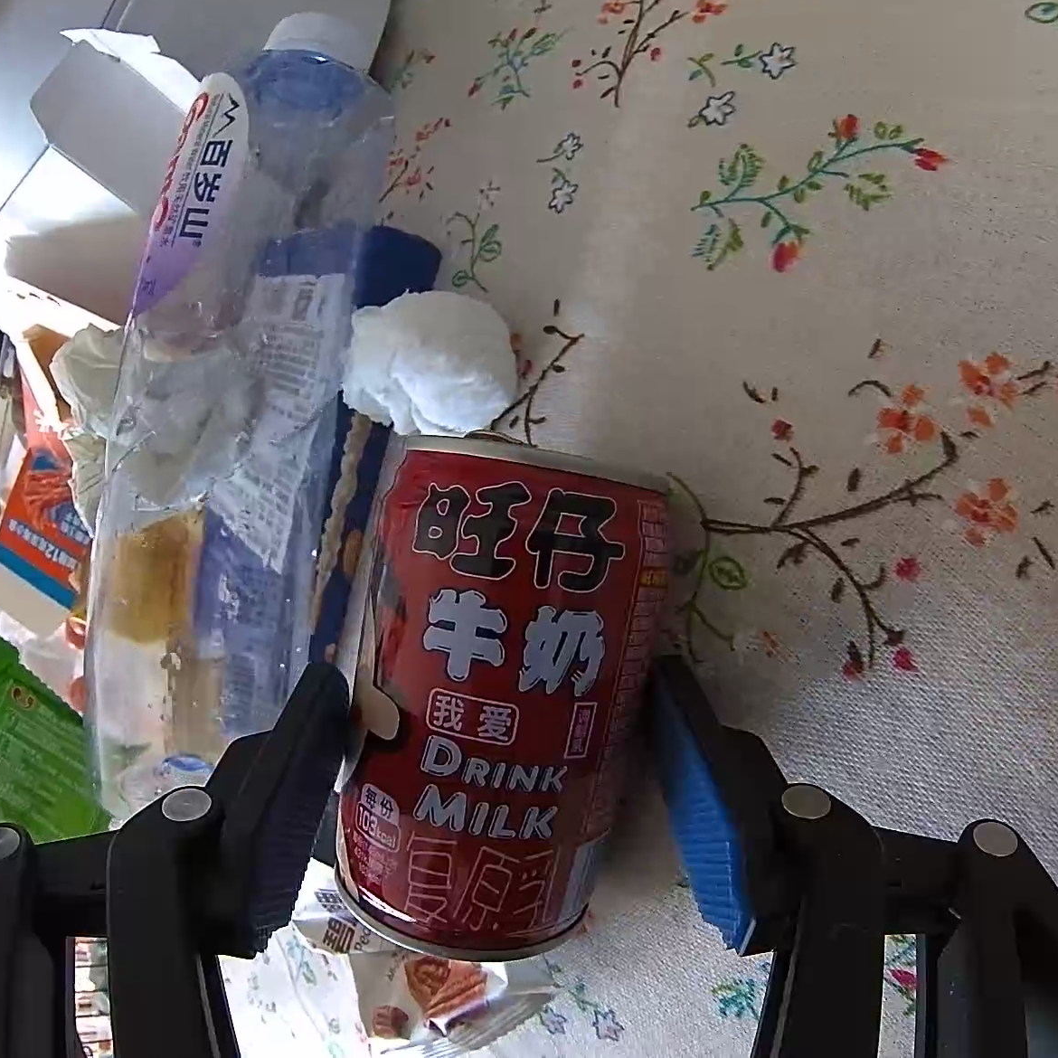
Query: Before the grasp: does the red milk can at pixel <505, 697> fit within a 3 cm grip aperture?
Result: No
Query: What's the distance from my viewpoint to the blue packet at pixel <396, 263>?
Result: About 18.6 cm
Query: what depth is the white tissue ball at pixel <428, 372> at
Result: About 14.8 cm
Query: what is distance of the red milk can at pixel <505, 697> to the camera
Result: About 9.2 cm
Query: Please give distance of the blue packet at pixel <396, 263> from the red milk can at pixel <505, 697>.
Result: About 13.9 cm
